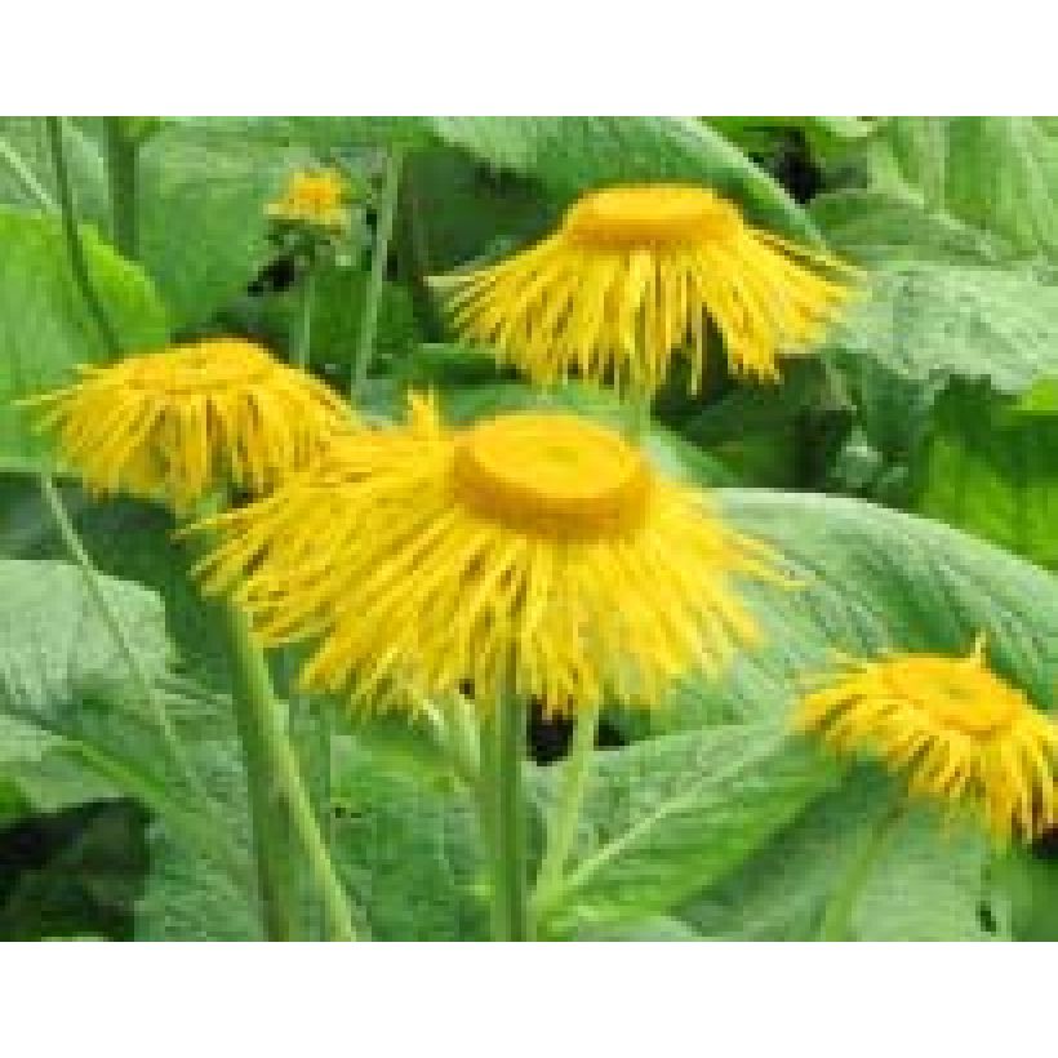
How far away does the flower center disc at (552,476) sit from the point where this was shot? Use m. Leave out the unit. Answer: 0.751
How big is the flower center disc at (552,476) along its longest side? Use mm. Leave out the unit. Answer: 31
